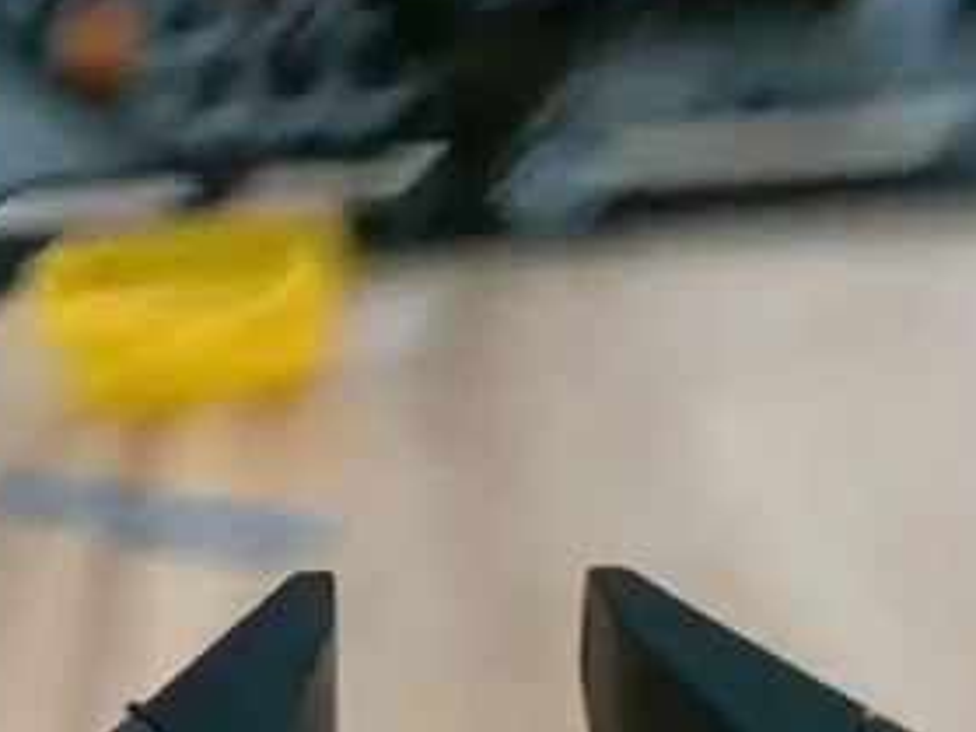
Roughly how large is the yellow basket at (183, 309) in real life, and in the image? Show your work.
True span ≈ 14.8 cm
Edges: (39, 336), (339, 289)
Apparent span = √((339 − 39)² + (336 − 289)²) = 304 px
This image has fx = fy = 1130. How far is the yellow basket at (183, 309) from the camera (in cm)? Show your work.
Depth = focal length × true span ÷ apparent span = 1130 × 14.8 ÷ 304 = 55.0 cm
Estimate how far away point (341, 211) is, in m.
0.70
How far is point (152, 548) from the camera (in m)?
0.45
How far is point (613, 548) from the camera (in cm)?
42.2
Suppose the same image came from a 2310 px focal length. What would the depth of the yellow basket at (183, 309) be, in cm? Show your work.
Depth = focal length × true span ÷ apparent span = 2310 × 14.8 ÷ 304 = 112.5 cm
